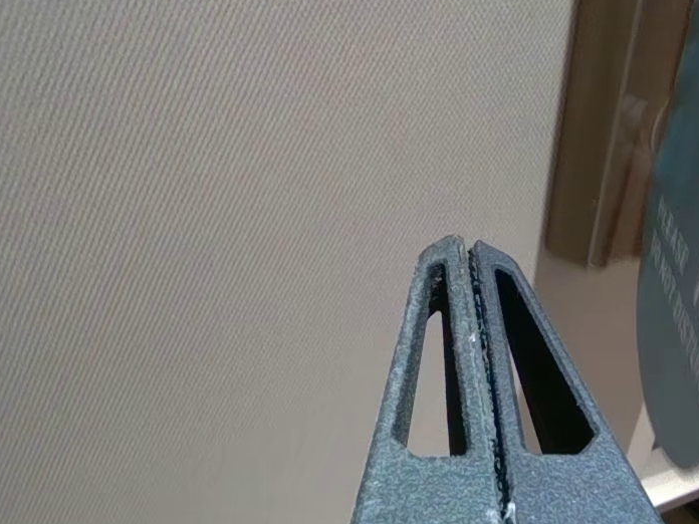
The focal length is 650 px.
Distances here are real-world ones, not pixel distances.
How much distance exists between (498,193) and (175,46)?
11.0cm

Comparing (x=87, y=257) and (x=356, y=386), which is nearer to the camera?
(x=87, y=257)

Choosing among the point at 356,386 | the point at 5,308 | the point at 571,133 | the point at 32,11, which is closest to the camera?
the point at 32,11

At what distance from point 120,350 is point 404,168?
0.100 m

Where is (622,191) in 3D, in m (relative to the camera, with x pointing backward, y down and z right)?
(-0.209, -0.023, 0.090)

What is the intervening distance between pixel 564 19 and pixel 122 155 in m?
0.129

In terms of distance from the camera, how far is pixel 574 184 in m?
0.214

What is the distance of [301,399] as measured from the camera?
0.234 meters

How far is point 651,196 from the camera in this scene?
0.212 m

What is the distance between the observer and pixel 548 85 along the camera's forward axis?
0.199 m

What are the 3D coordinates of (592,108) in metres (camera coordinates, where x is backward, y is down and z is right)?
(-0.197, -0.047, 0.075)

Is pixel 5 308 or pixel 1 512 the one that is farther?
pixel 1 512

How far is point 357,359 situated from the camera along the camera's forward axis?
23.4cm

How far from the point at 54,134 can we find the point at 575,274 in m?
0.185

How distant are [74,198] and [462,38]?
11.1 centimetres

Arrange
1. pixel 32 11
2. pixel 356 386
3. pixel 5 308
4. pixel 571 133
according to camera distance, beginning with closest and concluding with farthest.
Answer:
pixel 32 11 < pixel 5 308 < pixel 571 133 < pixel 356 386

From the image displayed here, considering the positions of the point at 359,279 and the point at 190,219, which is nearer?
the point at 190,219

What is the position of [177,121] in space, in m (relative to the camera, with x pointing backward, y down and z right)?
(-0.169, -0.035, -0.043)

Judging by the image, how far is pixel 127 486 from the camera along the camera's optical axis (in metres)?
0.227

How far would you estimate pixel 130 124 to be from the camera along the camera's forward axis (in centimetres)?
16.5

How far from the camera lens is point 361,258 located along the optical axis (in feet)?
0.690

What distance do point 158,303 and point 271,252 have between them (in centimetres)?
3.6

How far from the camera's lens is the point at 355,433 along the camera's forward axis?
255 mm
